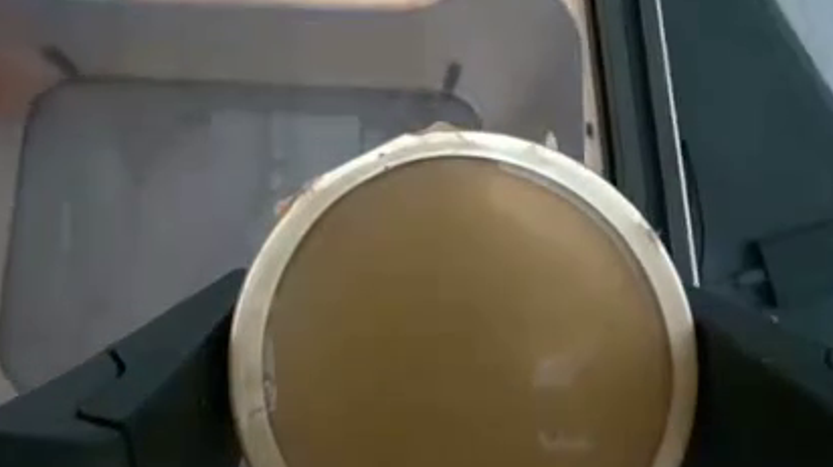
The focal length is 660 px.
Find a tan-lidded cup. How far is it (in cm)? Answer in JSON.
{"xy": [466, 358], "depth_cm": 7.9}
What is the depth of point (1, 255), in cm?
23.8
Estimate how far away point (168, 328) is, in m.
0.080
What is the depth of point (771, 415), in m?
0.070
